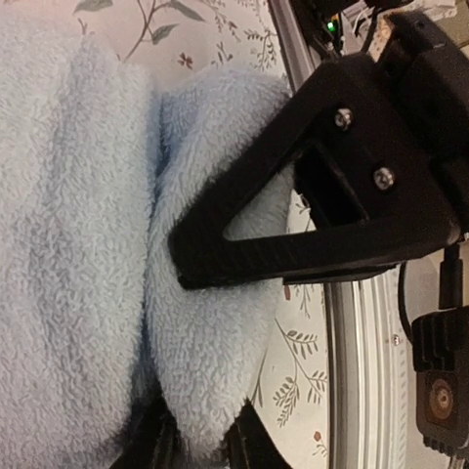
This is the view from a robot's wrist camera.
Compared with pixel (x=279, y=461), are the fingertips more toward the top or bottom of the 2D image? top
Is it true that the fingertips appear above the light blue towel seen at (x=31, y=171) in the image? no
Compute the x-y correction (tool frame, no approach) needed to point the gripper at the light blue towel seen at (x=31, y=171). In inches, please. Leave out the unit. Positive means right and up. [-1.9, 2.6]
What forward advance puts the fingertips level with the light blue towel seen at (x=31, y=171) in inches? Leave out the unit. 0.8
